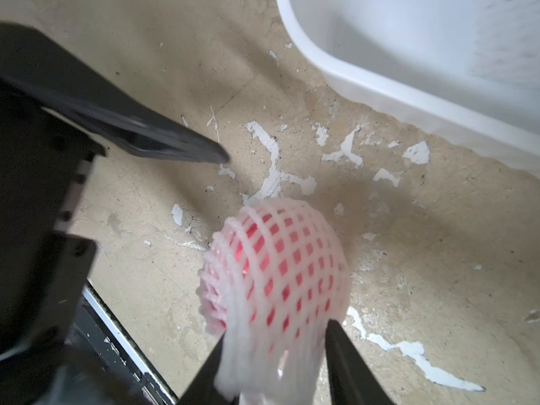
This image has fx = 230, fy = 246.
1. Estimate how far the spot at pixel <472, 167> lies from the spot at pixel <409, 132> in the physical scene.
0.041 metres
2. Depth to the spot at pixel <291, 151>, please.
0.171 metres
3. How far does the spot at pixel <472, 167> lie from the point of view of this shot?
0.134 metres
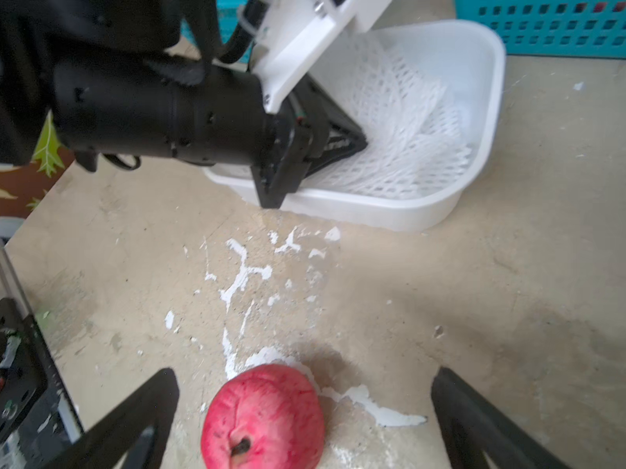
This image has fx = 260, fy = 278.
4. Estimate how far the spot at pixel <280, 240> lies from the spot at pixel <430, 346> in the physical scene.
0.154 metres
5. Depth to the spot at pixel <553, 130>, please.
0.220 metres
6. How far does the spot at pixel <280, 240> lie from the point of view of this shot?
0.266 metres
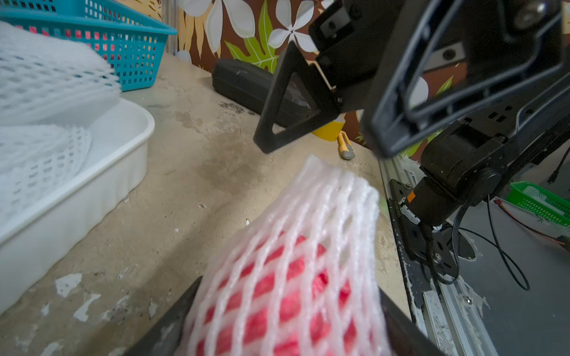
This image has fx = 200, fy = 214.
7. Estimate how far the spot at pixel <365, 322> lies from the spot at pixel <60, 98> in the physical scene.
0.253 metres
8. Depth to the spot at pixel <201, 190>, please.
0.243 metres
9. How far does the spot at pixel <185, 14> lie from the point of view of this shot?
0.624 metres
